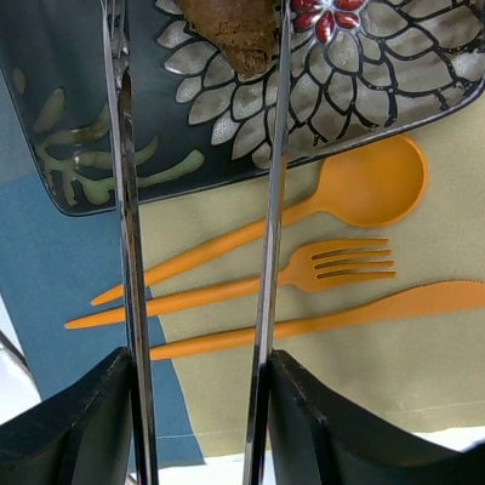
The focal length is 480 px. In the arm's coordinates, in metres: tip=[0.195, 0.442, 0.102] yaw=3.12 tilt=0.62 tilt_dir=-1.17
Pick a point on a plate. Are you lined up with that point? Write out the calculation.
Plate: pixel (72, 98)
Where the gripper would land if it went straight down: (253, 279)
Offset right in the image ≈ -0.085 m
Offset up in the image ≈ 0.084 m
Image right, in the arm's axes = (cos(yaw), sin(yaw)) = (cos(3.12), sin(3.12)) = (-1.000, 0.022)
Image up, in the arm's axes = (-sin(yaw), cos(yaw)) = (-0.022, -1.000)
Move = offset right × image right + offset up × image up = -0.085 × (-1.000, 0.022) + 0.084 × (-0.022, -1.000) = (0.083, -0.086) m
Goal = tip + move = (0.195, 0.442) + (0.083, -0.086) = (0.278, 0.356) m
Length of the move = √(0.083² + (-0.086)²) = 0.120 m
Lined up (within 0.02 m)? 0.120 ≥ 0.02, so no
